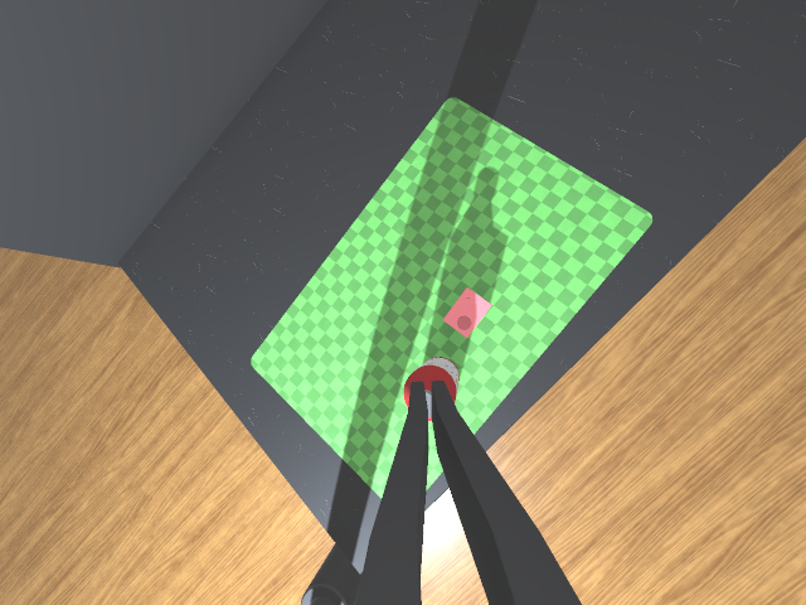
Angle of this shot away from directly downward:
13°
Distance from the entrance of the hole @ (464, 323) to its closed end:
1.2 cm
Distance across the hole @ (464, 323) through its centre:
2.1 cm
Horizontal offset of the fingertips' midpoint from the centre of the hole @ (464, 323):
4.0 cm
